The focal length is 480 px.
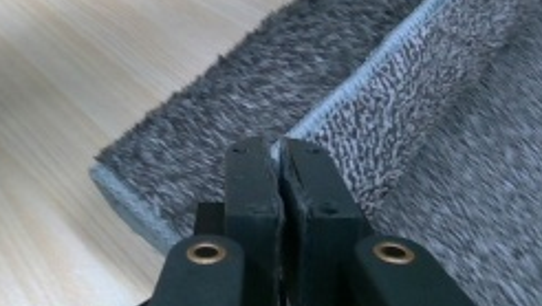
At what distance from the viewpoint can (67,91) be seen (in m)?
0.209

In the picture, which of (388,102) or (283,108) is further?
(283,108)

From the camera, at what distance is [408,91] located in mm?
165

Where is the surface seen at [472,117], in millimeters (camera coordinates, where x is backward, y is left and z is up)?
(-198, -80, 14)

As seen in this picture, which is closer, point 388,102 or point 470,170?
point 388,102

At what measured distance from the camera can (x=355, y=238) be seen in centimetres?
7.8

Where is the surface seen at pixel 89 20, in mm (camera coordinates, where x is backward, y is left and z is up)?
(-236, 93, 67)

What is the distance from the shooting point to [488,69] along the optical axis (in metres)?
0.211

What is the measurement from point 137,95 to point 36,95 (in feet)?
0.155

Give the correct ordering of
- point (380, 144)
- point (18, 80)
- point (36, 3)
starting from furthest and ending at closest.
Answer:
point (36, 3), point (18, 80), point (380, 144)

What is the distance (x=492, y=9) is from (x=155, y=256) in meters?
0.155

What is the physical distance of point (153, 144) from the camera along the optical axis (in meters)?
0.185

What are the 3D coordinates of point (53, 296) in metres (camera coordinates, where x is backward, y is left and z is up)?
(-0.158, 0.074, -0.049)

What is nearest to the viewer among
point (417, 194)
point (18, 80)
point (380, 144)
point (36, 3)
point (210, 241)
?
point (210, 241)

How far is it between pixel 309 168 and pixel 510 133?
132mm

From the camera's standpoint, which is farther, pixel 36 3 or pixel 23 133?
pixel 36 3

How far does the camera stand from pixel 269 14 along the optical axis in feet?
0.772

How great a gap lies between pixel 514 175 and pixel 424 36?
6.2 cm

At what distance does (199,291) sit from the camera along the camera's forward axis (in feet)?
0.205

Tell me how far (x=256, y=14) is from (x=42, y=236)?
5.60 inches

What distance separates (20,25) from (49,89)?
0.169 feet

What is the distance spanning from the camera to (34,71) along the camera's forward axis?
21.6cm

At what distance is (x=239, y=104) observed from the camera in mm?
198
